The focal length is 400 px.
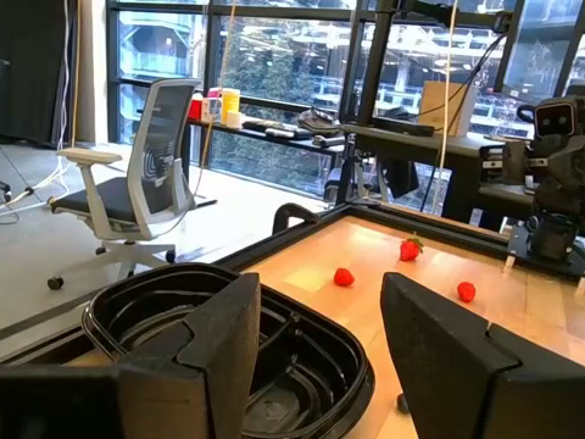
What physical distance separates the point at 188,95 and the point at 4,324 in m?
1.304

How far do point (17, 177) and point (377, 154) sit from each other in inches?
136.08

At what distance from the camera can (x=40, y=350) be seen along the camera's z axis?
0.309 metres

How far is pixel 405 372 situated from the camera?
88 millimetres

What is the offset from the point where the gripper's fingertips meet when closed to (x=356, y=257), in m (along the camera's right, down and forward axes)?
(0.092, 0.040, 0.512)

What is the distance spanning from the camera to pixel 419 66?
10.405ft

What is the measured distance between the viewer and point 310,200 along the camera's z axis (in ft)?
12.199

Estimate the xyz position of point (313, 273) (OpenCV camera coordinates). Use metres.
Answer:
(0.029, 0.075, 0.548)

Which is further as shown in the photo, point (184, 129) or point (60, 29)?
point (60, 29)

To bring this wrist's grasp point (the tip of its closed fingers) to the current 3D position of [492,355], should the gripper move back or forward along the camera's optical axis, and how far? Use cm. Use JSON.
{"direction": "back", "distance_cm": 4.8}

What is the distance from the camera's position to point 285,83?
3.764 meters

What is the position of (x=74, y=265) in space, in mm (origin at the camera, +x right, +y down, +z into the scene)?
(-1214, 255, 2165)

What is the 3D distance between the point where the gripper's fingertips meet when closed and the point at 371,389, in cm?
21.0

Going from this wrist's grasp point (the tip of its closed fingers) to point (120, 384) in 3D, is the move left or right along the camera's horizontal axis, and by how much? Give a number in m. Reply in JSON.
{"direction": "left", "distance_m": 0.024}

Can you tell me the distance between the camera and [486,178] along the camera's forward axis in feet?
1.940

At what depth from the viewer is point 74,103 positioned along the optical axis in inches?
166.48

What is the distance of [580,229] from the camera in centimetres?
63.6

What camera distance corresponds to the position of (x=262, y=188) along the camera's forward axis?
413.9 cm

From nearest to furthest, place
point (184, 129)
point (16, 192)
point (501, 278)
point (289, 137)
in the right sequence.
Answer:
point (501, 278)
point (184, 129)
point (289, 137)
point (16, 192)

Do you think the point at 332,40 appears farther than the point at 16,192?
Yes

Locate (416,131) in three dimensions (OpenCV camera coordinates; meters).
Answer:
(0.354, -0.253, 1.139)

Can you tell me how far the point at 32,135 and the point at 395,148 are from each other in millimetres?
4236

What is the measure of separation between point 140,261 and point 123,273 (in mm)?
111

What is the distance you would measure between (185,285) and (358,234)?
40.5cm

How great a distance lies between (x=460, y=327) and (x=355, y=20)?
379.2cm

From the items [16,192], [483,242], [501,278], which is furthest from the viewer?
[16,192]

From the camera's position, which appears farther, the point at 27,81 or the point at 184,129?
the point at 27,81
